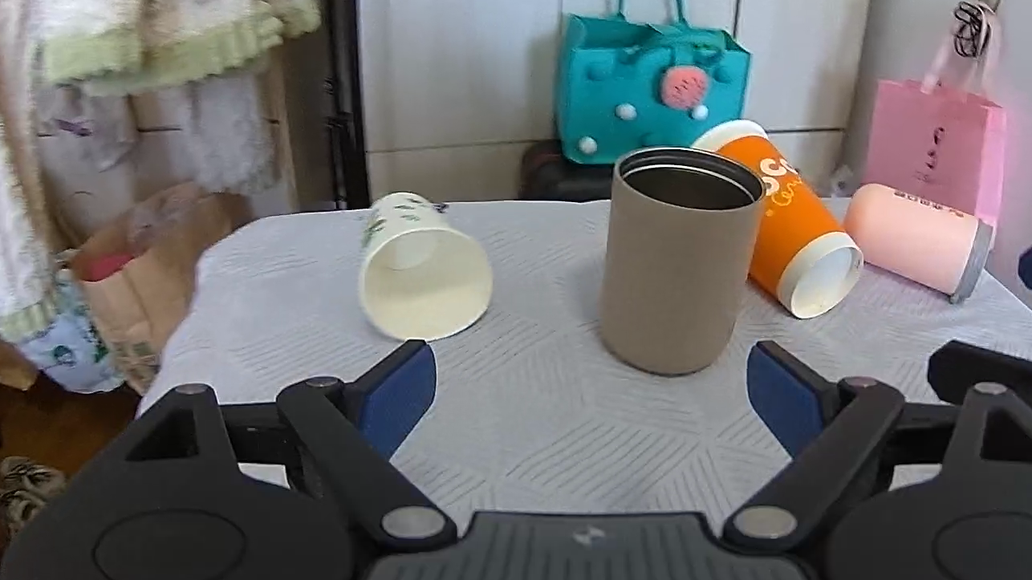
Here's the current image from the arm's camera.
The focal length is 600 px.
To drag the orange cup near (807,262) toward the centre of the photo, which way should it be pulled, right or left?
Left
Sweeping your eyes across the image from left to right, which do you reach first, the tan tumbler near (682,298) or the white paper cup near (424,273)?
The white paper cup
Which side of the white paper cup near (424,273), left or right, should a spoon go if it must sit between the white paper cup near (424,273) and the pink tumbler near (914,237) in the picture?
Right
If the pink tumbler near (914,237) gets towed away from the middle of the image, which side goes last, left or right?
Left
